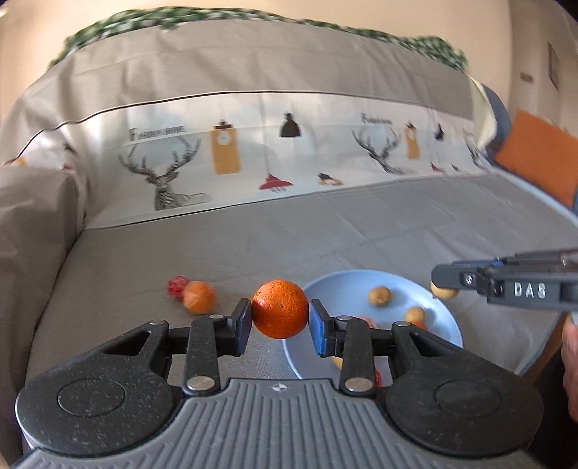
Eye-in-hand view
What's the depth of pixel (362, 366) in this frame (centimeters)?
6.8 cm

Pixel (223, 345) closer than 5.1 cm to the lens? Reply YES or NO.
NO

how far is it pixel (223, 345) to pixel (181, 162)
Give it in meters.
0.557 m

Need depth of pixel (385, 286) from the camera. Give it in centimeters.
30.9 cm

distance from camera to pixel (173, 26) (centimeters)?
45.4 cm

